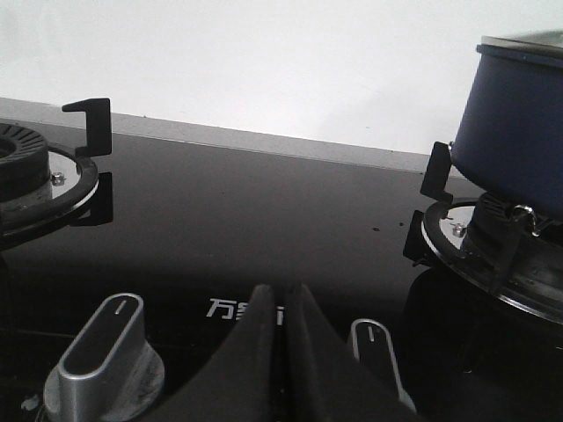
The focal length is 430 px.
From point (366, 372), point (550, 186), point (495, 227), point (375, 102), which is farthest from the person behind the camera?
point (375, 102)

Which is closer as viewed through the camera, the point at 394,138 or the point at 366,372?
the point at 366,372

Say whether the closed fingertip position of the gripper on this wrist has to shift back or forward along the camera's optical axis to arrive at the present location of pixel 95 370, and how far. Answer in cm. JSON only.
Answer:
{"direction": "forward", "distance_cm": 2.6}

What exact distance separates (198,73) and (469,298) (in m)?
0.402

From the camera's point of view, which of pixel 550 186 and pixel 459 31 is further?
pixel 459 31

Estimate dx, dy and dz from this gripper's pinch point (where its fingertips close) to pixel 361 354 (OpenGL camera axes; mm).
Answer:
(28, -22, -33)

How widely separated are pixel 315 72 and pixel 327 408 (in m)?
0.505

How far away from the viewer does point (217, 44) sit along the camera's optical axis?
0.521 metres

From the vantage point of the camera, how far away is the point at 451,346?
0.236 metres

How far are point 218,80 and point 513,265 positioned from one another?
0.391 metres

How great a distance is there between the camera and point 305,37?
0.518 m

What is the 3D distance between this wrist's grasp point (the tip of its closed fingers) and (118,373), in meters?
0.074

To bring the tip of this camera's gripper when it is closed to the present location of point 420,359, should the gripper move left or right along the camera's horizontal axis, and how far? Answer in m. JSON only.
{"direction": "right", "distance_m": 0.071}

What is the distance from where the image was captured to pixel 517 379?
0.220 metres

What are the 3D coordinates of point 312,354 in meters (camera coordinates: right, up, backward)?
(0.006, -0.029, -0.079)

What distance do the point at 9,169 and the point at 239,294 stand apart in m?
0.184

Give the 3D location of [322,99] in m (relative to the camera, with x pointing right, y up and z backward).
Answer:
(0.051, 0.118, -0.547)

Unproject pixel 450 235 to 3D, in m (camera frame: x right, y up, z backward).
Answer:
(0.129, -0.032, -0.334)

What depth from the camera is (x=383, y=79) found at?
537 millimetres

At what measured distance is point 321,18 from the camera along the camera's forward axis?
510 millimetres

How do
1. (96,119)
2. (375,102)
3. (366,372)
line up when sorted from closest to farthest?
1. (366,372)
2. (96,119)
3. (375,102)

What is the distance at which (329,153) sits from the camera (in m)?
0.524

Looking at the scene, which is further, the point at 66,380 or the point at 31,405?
the point at 31,405

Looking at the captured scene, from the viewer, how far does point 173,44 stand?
0.521 meters

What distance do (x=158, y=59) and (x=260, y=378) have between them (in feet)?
1.696

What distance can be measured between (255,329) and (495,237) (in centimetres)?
25.9

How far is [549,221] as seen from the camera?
0.258 m
